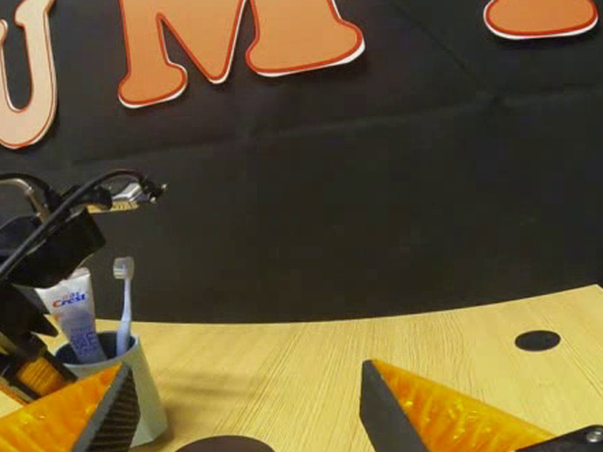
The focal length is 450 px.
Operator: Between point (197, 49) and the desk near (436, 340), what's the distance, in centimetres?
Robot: Around 48.5 centimetres
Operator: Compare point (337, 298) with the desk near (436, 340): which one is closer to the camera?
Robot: The desk near (436, 340)
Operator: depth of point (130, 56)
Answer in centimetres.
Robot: Around 52.1 centimetres
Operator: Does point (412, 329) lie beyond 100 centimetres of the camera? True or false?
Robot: False
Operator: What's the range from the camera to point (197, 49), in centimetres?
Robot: Around 49.7 centimetres
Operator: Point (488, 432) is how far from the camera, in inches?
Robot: Around 4.0 inches
